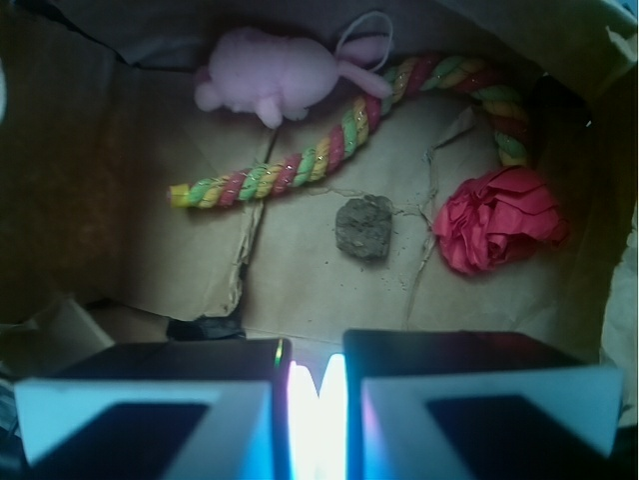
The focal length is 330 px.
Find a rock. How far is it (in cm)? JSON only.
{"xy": [364, 220], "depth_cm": 19.1}
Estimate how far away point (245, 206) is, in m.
0.20
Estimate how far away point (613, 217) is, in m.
0.13
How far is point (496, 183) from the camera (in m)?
0.15
